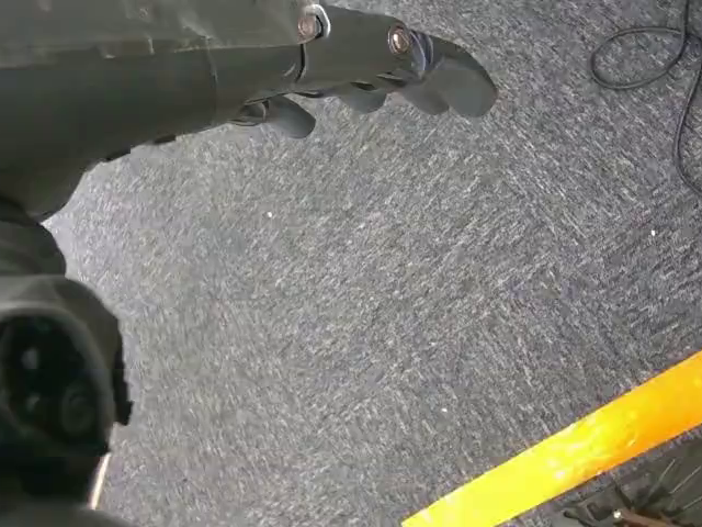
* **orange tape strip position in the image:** (657,407)
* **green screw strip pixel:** No green screw strip in view.
